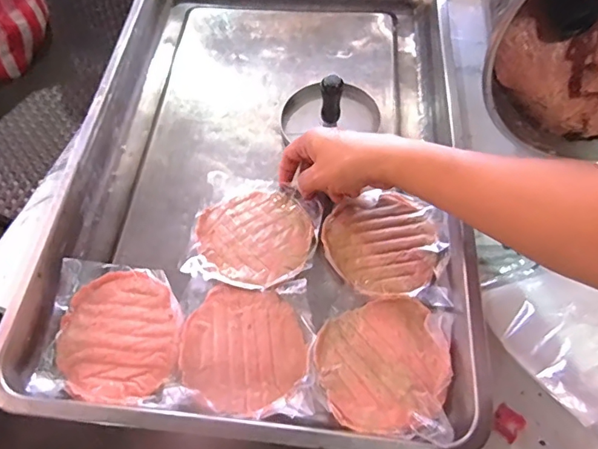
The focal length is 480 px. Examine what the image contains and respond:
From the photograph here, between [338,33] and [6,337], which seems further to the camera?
[338,33]

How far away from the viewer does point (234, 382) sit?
1.323 ft

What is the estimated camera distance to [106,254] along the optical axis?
485mm

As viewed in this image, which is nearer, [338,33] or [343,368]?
[343,368]

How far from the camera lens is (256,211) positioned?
482 mm

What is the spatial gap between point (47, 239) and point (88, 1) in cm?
63.6

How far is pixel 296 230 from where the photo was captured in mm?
470

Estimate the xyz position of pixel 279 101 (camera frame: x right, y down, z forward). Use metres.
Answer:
(-0.024, -0.147, 0.569)

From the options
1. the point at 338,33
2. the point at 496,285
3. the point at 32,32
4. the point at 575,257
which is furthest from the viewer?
the point at 32,32

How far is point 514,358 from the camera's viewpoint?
41.8cm

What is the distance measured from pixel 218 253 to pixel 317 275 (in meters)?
0.10

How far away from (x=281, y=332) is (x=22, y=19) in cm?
152.8

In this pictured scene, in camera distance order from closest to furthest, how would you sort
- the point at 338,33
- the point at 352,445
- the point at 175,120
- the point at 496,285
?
1. the point at 352,445
2. the point at 496,285
3. the point at 175,120
4. the point at 338,33

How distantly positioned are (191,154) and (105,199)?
104mm

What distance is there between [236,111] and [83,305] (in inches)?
10.74

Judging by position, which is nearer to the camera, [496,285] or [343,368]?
[343,368]

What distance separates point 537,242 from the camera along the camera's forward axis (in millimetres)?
335

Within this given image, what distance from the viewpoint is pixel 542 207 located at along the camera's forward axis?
32.0 centimetres

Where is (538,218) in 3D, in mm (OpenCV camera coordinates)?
(157, -4, 325)

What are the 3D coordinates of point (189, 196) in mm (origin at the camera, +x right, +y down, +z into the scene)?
(-115, -29, 500)

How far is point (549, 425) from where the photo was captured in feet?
1.31

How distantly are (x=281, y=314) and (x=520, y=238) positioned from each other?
0.20 metres

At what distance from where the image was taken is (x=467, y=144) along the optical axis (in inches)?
21.51
